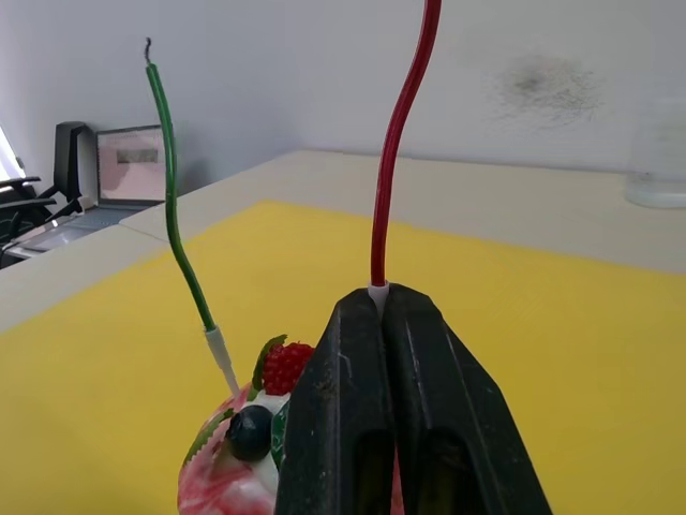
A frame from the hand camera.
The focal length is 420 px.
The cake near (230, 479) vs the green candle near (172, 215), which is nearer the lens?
the cake
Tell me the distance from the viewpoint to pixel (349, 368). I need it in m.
0.065 m
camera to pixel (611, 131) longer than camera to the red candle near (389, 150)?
yes
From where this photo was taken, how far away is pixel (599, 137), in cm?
53.1 cm
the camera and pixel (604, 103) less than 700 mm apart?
yes
